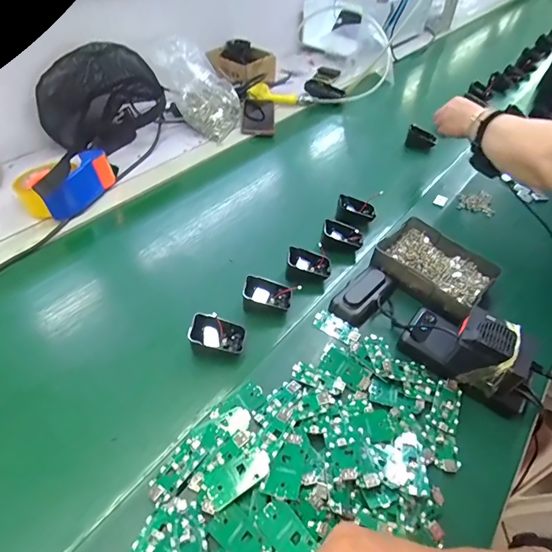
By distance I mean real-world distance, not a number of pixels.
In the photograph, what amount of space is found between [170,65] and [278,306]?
0.611 m

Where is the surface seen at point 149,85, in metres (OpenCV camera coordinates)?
(-0.269, -0.405, 0.834)

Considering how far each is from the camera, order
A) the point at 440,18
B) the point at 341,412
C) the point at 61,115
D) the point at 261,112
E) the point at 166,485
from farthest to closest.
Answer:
1. the point at 440,18
2. the point at 261,112
3. the point at 61,115
4. the point at 341,412
5. the point at 166,485

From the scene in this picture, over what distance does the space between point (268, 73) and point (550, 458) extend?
1096 millimetres

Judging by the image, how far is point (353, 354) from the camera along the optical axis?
50.3cm

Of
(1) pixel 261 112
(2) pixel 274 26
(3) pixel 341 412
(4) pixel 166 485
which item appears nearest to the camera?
(4) pixel 166 485

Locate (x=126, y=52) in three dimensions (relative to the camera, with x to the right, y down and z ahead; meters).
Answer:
(-0.298, -0.446, 0.783)

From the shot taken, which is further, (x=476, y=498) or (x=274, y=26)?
(x=274, y=26)

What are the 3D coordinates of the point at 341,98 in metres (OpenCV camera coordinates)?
(0.178, -0.483, 1.070)

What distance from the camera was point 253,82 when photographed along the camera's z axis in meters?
1.045

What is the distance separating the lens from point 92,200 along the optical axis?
70.7cm

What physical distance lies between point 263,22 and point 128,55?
60.4 centimetres

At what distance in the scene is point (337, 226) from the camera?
652 mm

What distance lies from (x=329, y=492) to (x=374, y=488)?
0.049m

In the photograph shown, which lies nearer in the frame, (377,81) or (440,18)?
(377,81)

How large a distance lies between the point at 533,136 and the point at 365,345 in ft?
1.419

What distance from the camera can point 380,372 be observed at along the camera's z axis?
485mm

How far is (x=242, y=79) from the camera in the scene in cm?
103.0

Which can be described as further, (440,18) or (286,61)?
(440,18)

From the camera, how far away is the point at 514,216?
70.9 cm

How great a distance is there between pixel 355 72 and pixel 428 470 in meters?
1.147

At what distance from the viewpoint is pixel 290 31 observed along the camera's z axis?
4.200 feet

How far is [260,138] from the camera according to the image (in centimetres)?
94.4
